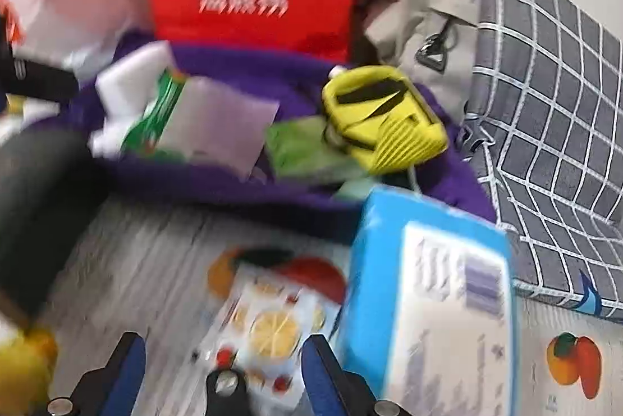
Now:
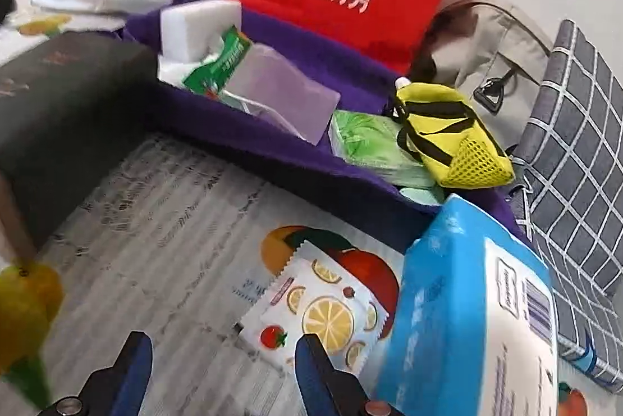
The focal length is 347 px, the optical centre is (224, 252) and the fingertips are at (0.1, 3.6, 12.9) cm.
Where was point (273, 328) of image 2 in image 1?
[226, 345]
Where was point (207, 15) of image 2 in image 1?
[136, 69]
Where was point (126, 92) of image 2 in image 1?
[70, 175]
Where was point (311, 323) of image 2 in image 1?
[258, 335]
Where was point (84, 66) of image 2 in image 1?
[29, 170]
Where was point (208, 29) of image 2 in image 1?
[142, 80]
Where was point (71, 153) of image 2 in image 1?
[37, 241]
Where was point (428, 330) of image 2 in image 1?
[346, 328]
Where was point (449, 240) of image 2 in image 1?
[365, 235]
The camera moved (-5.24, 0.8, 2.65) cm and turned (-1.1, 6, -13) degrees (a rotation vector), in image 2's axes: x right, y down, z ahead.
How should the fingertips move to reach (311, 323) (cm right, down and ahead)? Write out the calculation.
Match in image 1: (258, 335)
Lens distortion: small
With the camera's turn undone = (258, 335) rotated by (1.1, -6, 13) degrees = (203, 329)
Disparity in x = 203 - 311 = -108 px
Pixels from centre = 203 - 224 = -21 px
Depth = (focal length * move right - pixels from centre * move ahead) / disparity = (347 * (-5.24) - (-21) * 2.65) / (-108) = (-1818.28 - (-55.65)) / (-108) = -1762.63 / (-108) = 16.3 cm
Right of the camera ~ 4.3 cm
Down from the camera ~ 3.5 cm
Offset = (right, down, depth) - fingertips = (4.3, 3.5, 16.3) - (0.1, 3.6, 12.9) = (4.2, -0.1, 3.4) cm
Between the fingers? no
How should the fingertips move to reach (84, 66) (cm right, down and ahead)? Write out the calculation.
Match in image 1: (29, 170)
Lens distortion: too large to triangulate
Depth ~ 14.0 cm
Right of the camera ~ -6.7 cm
Down from the camera ~ -9.0 cm
Offset = (right, down, depth) - fingertips = (-6.7, -9.0, 14.0) - (0.1, 3.6, 12.9) = (-6.8, -12.6, 1.1) cm
Between the fingers? no
